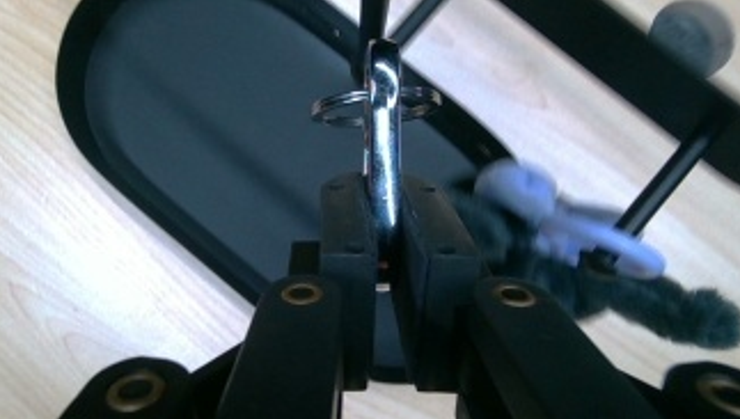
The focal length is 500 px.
Question: Do you see a silver metal clip anywhere? Return a boolean.
Answer: True

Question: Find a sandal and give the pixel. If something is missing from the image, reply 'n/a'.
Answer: n/a

